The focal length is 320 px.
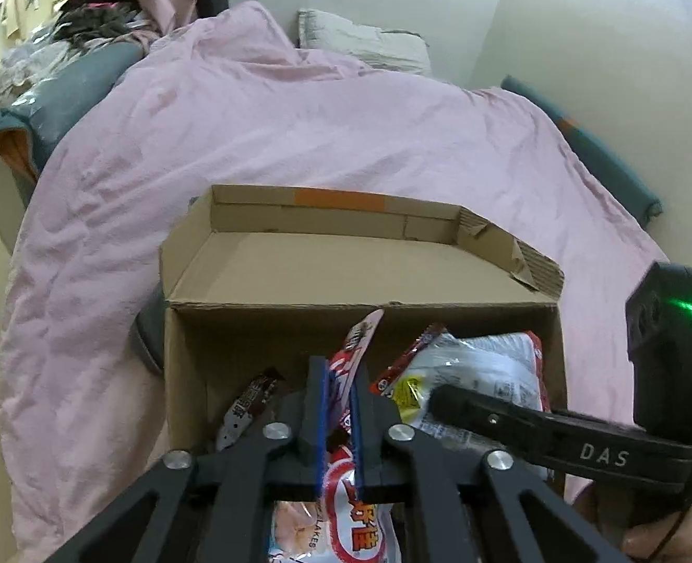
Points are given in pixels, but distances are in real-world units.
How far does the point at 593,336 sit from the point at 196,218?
569mm

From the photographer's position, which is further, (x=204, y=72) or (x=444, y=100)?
(x=444, y=100)

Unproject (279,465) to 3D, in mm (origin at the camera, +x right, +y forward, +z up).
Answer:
(-16, 68, -45)

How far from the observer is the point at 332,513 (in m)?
0.139

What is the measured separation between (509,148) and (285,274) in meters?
0.841

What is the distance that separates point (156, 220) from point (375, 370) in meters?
0.299

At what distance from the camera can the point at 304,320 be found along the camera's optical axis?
190mm

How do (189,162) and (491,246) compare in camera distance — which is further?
(189,162)

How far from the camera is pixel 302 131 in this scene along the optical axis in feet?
1.921

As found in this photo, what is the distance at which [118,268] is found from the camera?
28.7 cm

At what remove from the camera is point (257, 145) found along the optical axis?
1.608ft

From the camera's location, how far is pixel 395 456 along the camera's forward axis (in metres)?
0.071

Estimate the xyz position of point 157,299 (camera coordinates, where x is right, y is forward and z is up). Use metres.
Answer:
(-0.175, 0.263, -0.016)

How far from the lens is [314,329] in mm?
216

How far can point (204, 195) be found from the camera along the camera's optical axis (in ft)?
0.869

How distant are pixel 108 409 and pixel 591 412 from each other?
561mm

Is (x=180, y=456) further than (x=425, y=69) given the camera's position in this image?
No

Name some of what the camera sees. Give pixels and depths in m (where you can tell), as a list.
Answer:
- pink duvet (282, 125): 0.582 m
- thin red-and-white packet (360, 334)
- cardboard box (360, 287): 0.197 m
